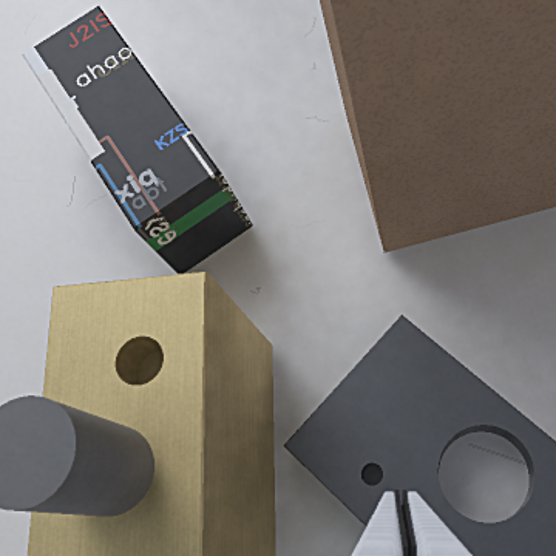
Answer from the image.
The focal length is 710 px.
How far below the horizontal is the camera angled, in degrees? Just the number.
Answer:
66
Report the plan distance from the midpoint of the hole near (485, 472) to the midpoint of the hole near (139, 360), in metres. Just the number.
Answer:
0.09
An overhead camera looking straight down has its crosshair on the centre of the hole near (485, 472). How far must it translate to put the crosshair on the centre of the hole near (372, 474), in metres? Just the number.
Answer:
0.03
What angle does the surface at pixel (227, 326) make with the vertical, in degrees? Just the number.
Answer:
0
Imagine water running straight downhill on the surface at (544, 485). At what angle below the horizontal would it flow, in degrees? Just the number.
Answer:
0
